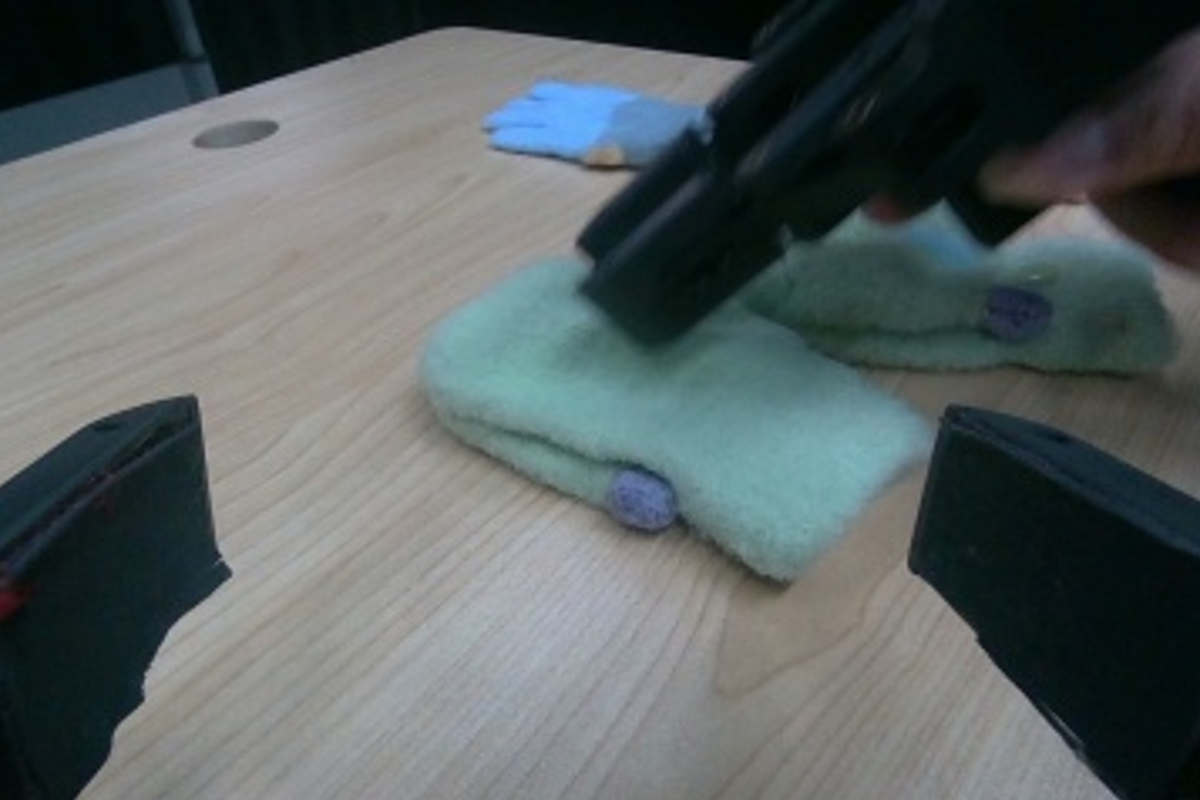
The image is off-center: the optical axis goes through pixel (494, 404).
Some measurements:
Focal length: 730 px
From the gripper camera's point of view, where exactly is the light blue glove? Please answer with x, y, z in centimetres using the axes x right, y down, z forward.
(5.3, -13.1, 34.3)
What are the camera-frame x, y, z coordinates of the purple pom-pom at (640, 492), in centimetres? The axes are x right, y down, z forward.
(3.2, 1.9, 15.9)
